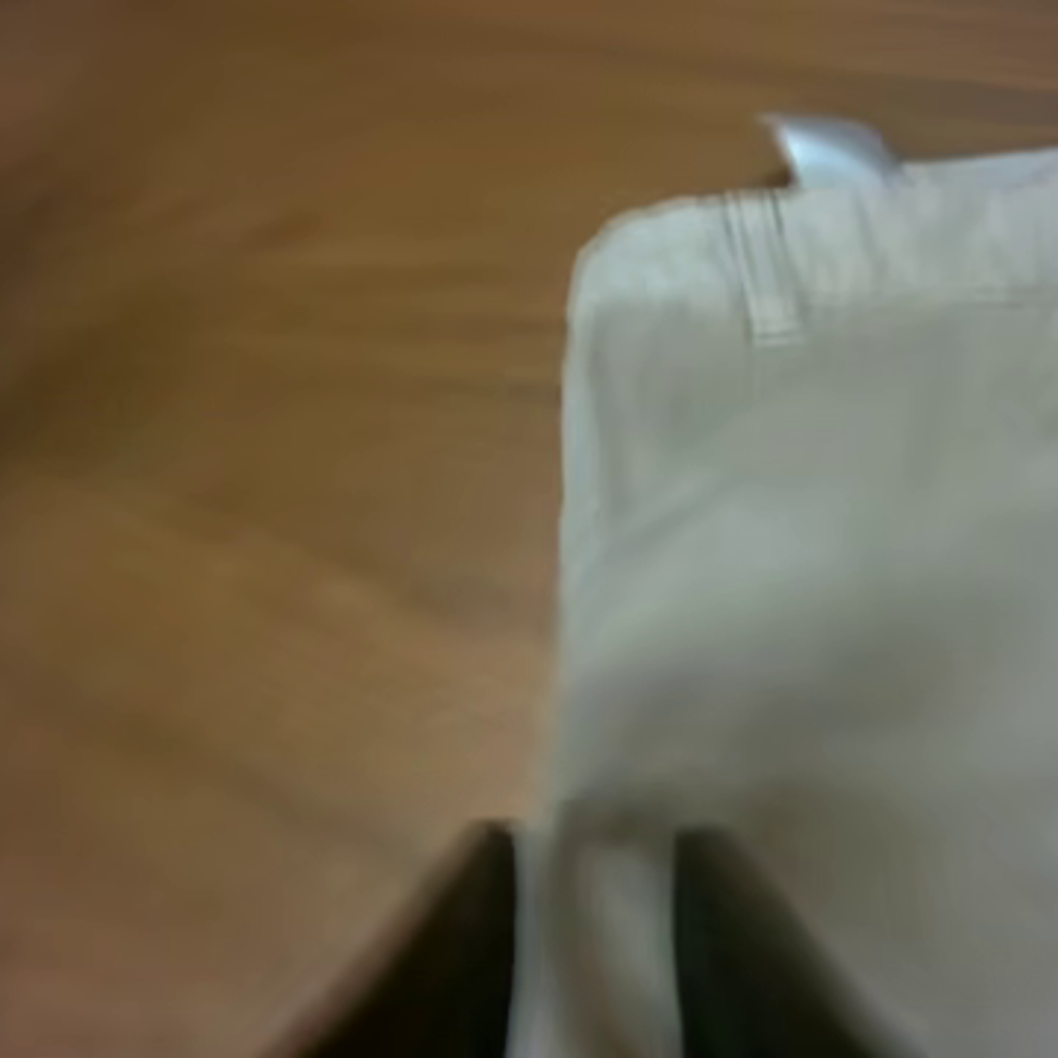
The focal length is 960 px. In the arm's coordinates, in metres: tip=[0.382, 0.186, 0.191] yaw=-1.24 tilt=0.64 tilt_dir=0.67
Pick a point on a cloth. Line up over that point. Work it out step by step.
Cloth: pixel (1053, 527)
Spot straight below the gripper: (749, 755)
Error right in the image ≈ 0.082 m
Error up in the image ≈ 0.063 m
Image right, in the arm's axes = (cos(yaw), sin(yaw)) = (cos(-1.24), sin(-1.24)) = (0.325, -0.946)
Image up, in the arm's axes = (-sin(yaw), cos(yaw)) = (0.946, 0.325)
Move = error right × image right + error up × image up = 0.082 × (0.325, -0.946) + 0.063 × (0.946, 0.325) = (0.086, -0.057) m
Goal = tip + move = (0.382, 0.186) + (0.086, -0.057) = (0.468, 0.129) m
Length of the move = √(0.086² + (-0.057)²) = 0.103 m
Lined up before the move (within 0.02 m)? 0.103 ≥ 0.02, so no
